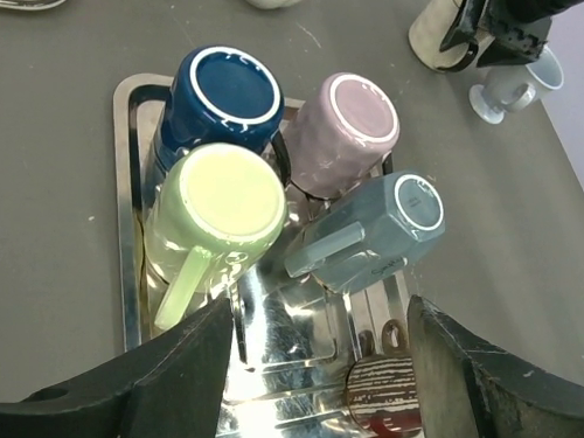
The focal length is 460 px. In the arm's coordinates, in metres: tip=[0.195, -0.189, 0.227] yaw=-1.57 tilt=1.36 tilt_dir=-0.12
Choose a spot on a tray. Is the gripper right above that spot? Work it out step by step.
Tray: at (287, 433)
Going straight down, the gripper lands at: (174, 395)
Offset right in the image ≈ 0.089 m
Offset up in the image ≈ -0.021 m
Image right, in the arm's axes = (cos(yaw), sin(yaw)) = (cos(-1.57), sin(-1.57)) = (0.001, -1.000)
Image up, in the arm's axes = (-sin(yaw), cos(yaw)) = (1.000, 0.001)
Move = offset right × image right + offset up × image up = 0.089 × (0.001, -1.000) + (-0.021) × (1.000, 0.001) = (-0.021, -0.089) m
Target = tip + move = (0.195, -0.189) + (-0.021, -0.089) = (0.174, -0.278) m
Distance to move = √((-0.021)² + (-0.089)²) = 0.091 m
Lined up (within 0.02 m)? 0.091 ≥ 0.02, so no
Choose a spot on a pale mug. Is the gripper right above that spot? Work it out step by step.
Pale mug: at (217, 215)
Going straight down, the gripper lands at: (174, 395)
Offset right in the image ≈ -0.007 m (measured in the arm's xy plane; from this camera angle, the point appears right of the landing spot)
Offset up in the image ≈ 0.097 m
Image right, in the arm's axes = (cos(yaw), sin(yaw)) = (cos(-1.57), sin(-1.57)) = (0.001, -1.000)
Image up, in the arm's axes = (-sin(yaw), cos(yaw)) = (1.000, 0.001)
Move = offset right × image right + offset up × image up = -0.007 × (0.001, -1.000) + 0.097 × (1.000, 0.001) = (0.097, 0.007) m
Target = tip + move = (0.195, -0.189) + (0.097, 0.007) = (0.292, -0.182) m
Distance to move = √(0.097² + 0.007²) = 0.097 m
Lined up (within 0.02 m)? 0.097 ≥ 0.02, so no
